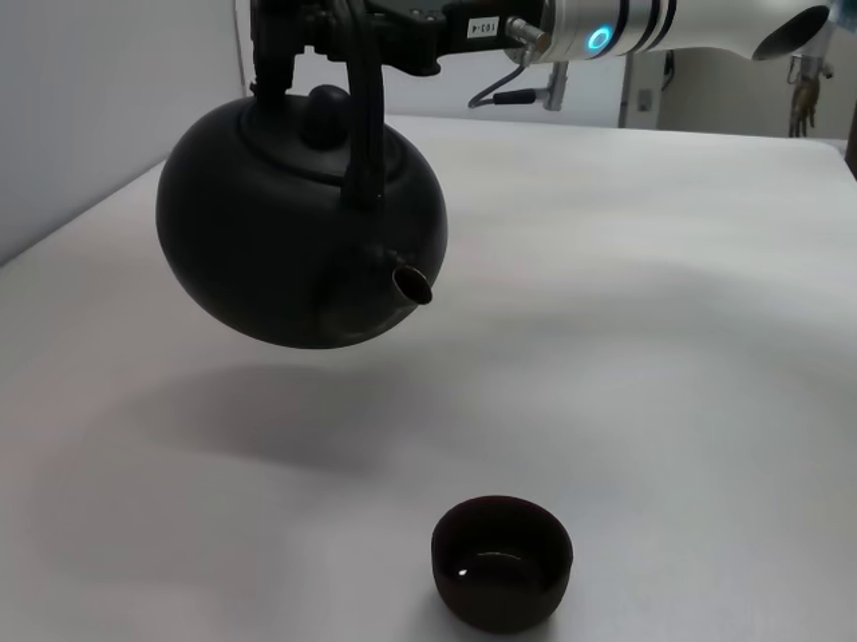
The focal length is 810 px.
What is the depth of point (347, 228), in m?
0.316
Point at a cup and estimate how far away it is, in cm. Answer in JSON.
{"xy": [502, 559], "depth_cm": 32.5}
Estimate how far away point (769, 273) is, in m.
0.545
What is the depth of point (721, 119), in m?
2.138
